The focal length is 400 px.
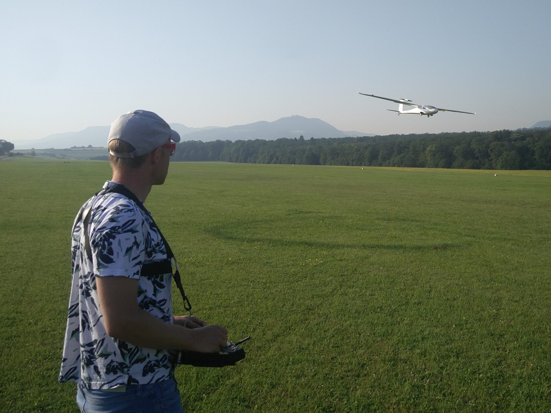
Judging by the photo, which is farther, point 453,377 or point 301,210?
point 301,210

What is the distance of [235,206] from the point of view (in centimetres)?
2012

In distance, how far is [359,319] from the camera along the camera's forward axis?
20.5 feet

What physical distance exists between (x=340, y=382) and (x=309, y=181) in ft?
123

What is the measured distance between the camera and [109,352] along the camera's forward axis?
6.42 feet

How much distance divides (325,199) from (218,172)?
38.2 meters

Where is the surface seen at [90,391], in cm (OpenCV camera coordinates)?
(-92, 93, 201)

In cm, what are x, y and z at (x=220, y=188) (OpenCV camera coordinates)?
(-425, -139, 3116)

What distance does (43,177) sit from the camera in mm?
41126

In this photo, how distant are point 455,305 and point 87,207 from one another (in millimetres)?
6568

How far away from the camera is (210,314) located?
643 centimetres

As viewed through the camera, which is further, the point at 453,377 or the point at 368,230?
the point at 368,230

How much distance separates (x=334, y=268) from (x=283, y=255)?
165 centimetres

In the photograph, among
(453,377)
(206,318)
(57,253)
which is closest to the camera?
(453,377)

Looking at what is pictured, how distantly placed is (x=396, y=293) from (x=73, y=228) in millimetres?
6429

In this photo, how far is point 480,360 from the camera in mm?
4986

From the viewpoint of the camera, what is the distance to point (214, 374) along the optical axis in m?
4.71

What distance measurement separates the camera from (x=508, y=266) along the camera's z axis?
9.40m

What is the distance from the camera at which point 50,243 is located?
450 inches

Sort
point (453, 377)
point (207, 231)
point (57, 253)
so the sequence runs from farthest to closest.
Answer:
point (207, 231) → point (57, 253) → point (453, 377)

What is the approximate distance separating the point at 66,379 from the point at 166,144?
56.2 inches

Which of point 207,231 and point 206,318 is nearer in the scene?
point 206,318

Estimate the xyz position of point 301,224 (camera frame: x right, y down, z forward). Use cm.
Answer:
(98, 67, 1503)
